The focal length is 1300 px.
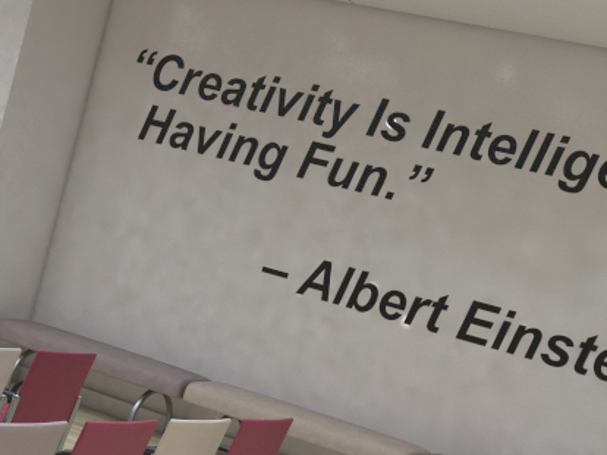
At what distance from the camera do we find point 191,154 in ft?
34.1

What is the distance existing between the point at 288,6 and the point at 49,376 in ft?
14.3

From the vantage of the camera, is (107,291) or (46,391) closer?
(46,391)

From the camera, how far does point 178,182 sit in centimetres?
1042

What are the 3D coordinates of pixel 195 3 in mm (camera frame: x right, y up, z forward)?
(-836, 1763, 10548)

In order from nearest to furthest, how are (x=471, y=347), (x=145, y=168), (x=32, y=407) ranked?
(x=32, y=407) → (x=471, y=347) → (x=145, y=168)

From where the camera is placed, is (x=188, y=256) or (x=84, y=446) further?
(x=188, y=256)

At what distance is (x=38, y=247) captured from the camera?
35.6 feet

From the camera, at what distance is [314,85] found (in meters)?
9.92

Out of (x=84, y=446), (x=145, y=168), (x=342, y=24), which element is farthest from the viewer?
(x=145, y=168)

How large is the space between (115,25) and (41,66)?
30.8 inches

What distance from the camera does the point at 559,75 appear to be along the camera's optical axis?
29.4 ft

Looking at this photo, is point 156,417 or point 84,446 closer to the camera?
point 84,446

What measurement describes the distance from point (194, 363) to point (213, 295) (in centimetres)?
54

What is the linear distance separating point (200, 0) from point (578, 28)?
3396 mm

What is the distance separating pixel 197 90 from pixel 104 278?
167cm

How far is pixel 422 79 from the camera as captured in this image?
31.1ft

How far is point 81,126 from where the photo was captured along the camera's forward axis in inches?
431

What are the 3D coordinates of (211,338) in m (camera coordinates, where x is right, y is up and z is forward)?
(-0.69, -0.85, 10.08)

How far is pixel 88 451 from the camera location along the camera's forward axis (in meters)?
5.08

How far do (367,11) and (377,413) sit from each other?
2977 millimetres

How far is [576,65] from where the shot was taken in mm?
8905

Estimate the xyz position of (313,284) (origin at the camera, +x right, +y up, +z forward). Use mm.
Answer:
(74, -420, 9710)
